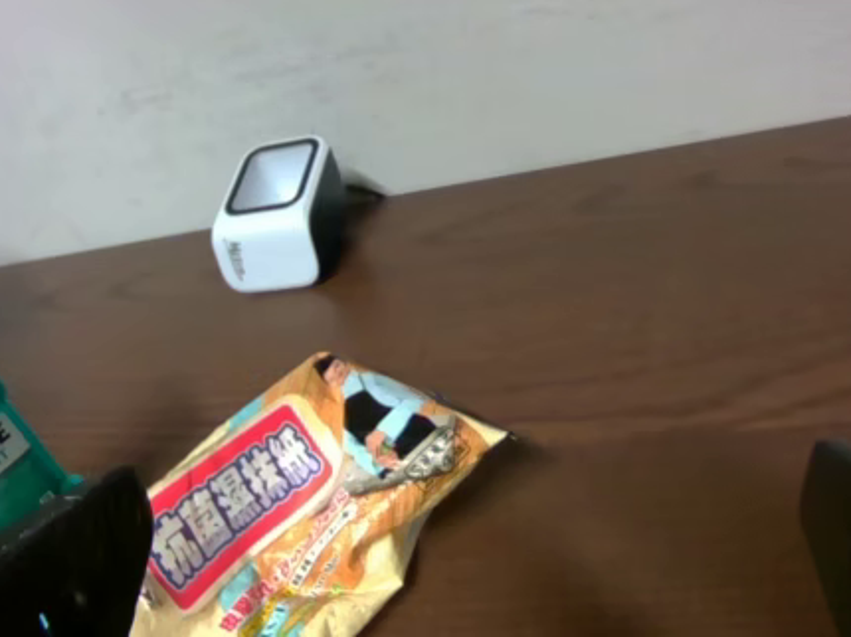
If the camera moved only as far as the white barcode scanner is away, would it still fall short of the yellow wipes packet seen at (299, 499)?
no
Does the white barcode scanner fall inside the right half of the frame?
no
